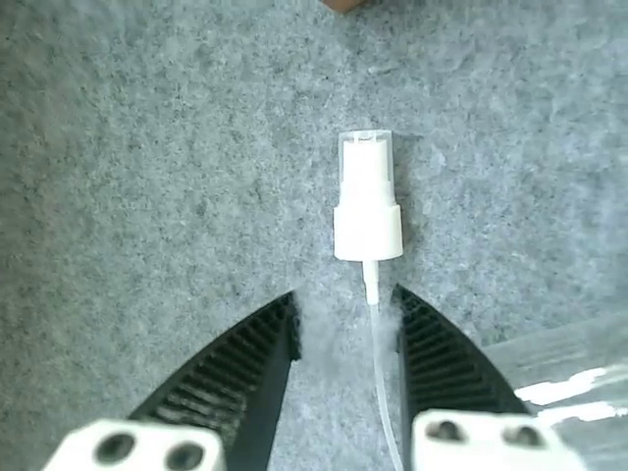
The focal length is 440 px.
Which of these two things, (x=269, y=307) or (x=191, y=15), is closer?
(x=269, y=307)

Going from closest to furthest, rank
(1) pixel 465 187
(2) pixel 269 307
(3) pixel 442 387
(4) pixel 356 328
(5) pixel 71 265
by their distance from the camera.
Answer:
1. (3) pixel 442 387
2. (2) pixel 269 307
3. (1) pixel 465 187
4. (4) pixel 356 328
5. (5) pixel 71 265

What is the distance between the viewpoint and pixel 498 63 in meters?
0.138

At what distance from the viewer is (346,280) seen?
0.555 feet

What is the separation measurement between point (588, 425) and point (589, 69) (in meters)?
0.116

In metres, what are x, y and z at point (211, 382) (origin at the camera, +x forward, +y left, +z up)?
(0.093, 0.021, -0.031)

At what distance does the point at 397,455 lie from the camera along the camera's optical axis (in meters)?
0.174

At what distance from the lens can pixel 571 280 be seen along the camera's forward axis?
143mm

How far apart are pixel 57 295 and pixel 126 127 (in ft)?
0.314

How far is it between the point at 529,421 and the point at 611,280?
9.3 cm

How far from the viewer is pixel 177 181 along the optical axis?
185mm

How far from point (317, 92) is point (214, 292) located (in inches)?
3.66

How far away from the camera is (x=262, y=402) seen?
9.8 cm

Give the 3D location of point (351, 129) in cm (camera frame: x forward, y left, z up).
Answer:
(15.7, -1.4, 3.8)

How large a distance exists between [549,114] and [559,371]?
8.5 cm

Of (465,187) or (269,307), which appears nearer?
(269,307)

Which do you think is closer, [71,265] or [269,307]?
[269,307]

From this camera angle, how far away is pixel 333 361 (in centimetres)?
17.8

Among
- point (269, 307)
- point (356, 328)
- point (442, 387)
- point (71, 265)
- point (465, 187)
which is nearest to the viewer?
point (442, 387)

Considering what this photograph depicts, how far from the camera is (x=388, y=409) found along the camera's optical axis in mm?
174

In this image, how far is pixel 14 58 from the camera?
0.200 m

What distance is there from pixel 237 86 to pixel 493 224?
10.5 centimetres

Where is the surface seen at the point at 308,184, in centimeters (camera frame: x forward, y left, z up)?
(16.6, 0.2, 1.9)
